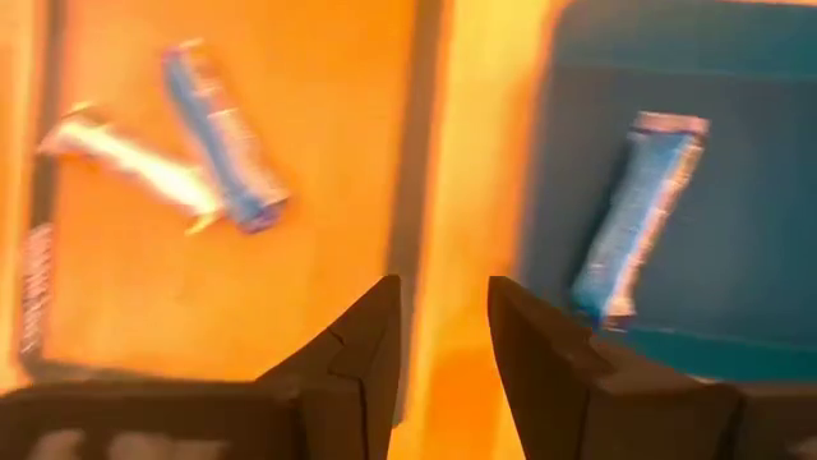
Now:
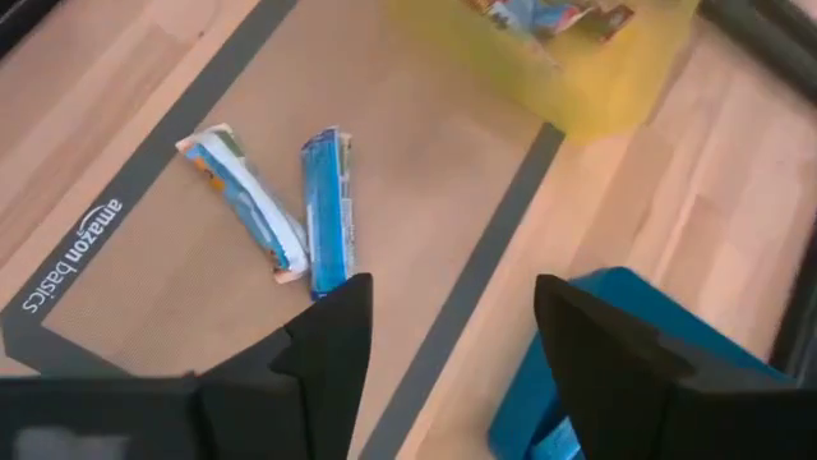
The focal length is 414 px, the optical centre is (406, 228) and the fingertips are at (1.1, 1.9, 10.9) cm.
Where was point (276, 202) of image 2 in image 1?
[162, 155]
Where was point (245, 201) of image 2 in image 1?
[129, 168]
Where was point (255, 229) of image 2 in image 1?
[150, 190]
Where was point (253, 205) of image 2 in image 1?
[134, 168]
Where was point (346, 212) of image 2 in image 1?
[234, 124]
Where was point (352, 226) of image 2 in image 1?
[251, 136]
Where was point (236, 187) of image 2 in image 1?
[115, 158]
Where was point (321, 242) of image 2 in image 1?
[219, 171]
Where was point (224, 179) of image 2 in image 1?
[99, 156]
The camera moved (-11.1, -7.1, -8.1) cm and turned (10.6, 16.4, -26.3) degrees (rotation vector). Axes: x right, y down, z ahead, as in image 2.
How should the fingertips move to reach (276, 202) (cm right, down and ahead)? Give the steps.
Match in image 1: (162, 155)
Lens distortion: small
With the camera's turn undone = (162, 155) rotated by (-10.6, -16.4, 26.3) degrees = (43, 74)
Shift in x = 43 - 276 = -233 px
Pixels from centre = 43 - 406 = -363 px
Depth = (focal length · move right - pixels from centre · move ahead) / shift = (414 · (-11.1) - (-363) · (-8.1)) / (-233) = (-4595.4 - 2940.3) / (-233) = -7535.7 / (-233) = 32.3 cm
Right of the camera = (x - centre x) · depth / focal length = (276 - 406) · 32.3 / 414 = -10.1 cm
Down from the camera = (y - centre y) · depth / focal length = (202 - 228) · 32.3 / 414 = -2.0 cm
Offset = (right, down, depth) - fingertips = (-10.1, -2.0, 32.3) - (1.1, 1.9, 10.9) = (-11.2, -3.9, 21.4) cm
Between the fingers? no
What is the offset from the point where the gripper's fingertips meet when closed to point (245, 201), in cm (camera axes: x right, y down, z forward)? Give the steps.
Match in image 1: (129, 168)
Lens distortion: small
With the camera's turn undone = (129, 168) rotated by (-10.6, -16.4, 26.3) degrees = (-9, 65)
Shift in x = -9 - 245 = -254 px
Pixels from centre = -9 - 406 = -415 px
Depth = (focal length · move right - pixels from centre · move ahead) / shift = (414 · (-11.1) - (-415) · (-8.1)) / (-254) = (-4595.4 - 3361.5) / (-254) = -7956.9 / (-254) = 31.3 cm
Right of the camera = (x - centre x) · depth / focal length = (245 - 406) · 31.3 / 414 = -12.2 cm
Down from the camera = (y - centre y) · depth / focal length = (201 - 228) · 31.3 / 414 = -2.0 cm
Offset = (right, down, depth) - fingertips = (-12.2, -2.0, 31.3) - (1.1, 1.9, 10.9) = (-13.3, -3.9, 20.4) cm
Between the fingers? no
